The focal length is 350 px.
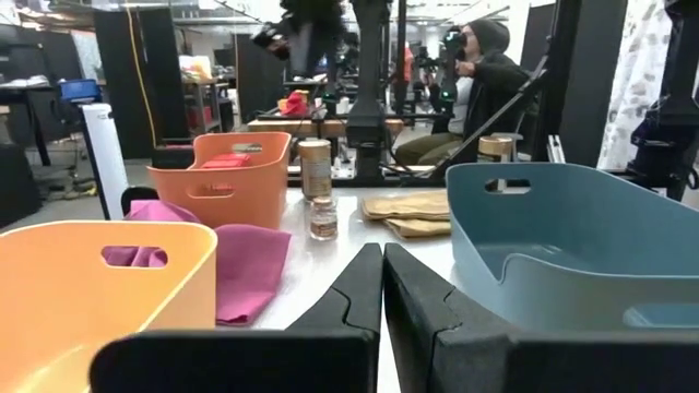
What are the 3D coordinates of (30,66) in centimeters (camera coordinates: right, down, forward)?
(-314.1, -130.5, 342.5)

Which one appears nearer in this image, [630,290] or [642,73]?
[630,290]

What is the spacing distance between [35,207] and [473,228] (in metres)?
3.843

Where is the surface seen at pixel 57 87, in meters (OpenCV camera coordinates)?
(-2.995, -1.137, 3.562)

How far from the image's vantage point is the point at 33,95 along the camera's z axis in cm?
351.0

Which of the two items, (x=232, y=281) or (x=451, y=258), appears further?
(x=451, y=258)

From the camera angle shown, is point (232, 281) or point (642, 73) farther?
point (642, 73)

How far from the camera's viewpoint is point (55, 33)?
11.764 ft

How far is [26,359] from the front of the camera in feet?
0.950

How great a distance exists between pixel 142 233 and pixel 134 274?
0.041 meters

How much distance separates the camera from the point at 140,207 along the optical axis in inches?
17.65

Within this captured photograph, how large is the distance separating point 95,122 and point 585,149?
11.869ft

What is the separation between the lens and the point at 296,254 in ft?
1.612

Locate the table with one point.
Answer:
(356, 259)

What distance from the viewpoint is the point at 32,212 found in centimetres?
297.6

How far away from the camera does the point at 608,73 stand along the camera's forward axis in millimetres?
2816

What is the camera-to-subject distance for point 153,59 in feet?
11.733

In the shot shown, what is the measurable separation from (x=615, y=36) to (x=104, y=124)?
12.013 ft
